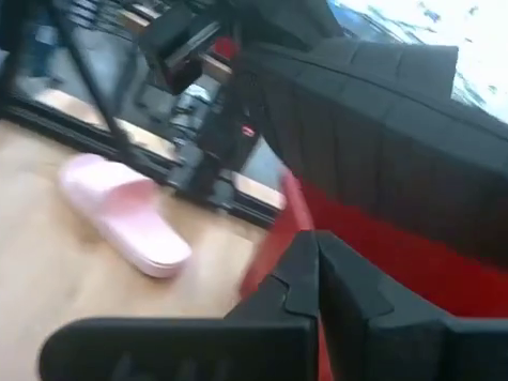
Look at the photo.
Input: Can you tell how far the pink slide at (125, 214) is from the camera? Use m. No need to be exact.
Output: About 0.50 m.
Input: Determine the physical width of the pink slide at (125, 214). Use m. No need to be exact.
Output: About 0.11 m.
